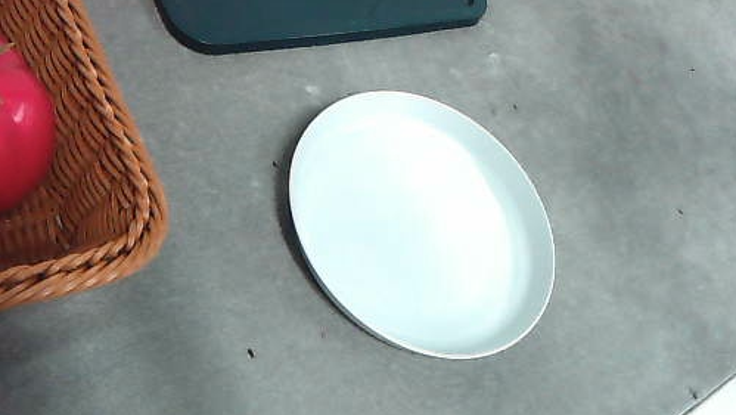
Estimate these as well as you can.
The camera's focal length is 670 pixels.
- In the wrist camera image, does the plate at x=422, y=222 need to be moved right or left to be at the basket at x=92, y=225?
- left
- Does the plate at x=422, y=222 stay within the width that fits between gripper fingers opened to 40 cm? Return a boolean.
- true
